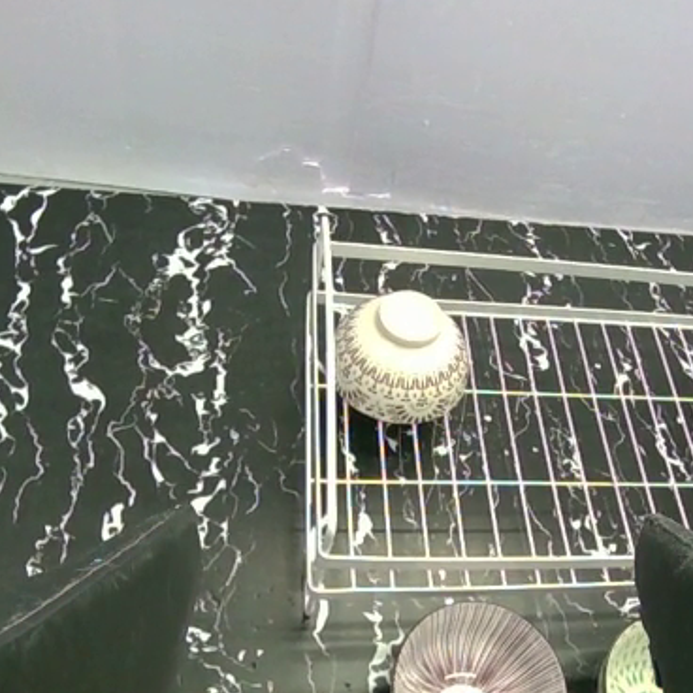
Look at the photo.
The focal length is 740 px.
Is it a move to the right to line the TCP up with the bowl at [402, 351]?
No.
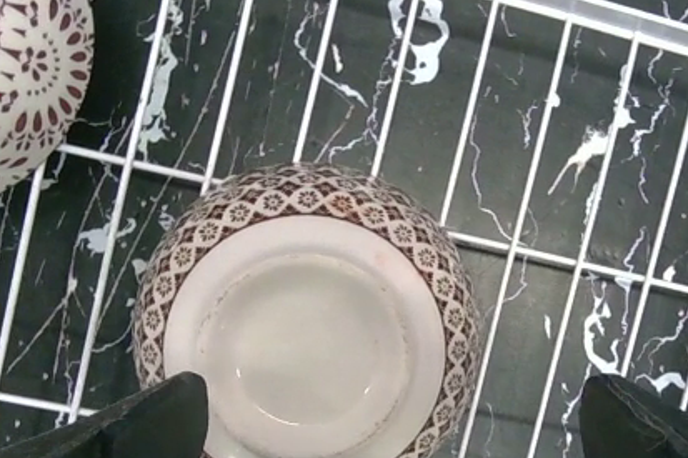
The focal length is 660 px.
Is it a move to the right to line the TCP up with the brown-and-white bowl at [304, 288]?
No.
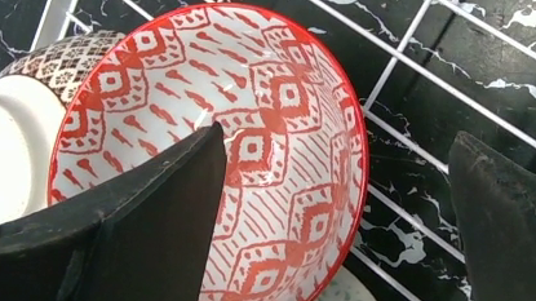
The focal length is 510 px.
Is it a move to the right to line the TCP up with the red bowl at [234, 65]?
No.
